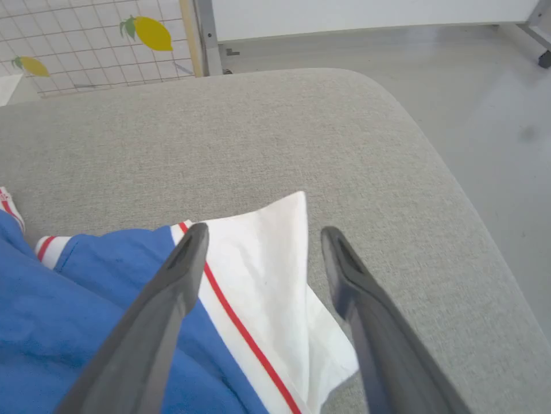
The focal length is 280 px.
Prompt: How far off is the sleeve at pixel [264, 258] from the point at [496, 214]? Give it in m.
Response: 0.72 m

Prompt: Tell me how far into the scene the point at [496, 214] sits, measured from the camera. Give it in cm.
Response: 69 cm

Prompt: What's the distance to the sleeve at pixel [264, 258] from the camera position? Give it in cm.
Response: 21 cm

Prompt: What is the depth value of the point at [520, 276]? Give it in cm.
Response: 61 cm

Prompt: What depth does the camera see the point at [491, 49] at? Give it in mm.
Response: 1055 mm

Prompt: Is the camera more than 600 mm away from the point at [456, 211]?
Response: no

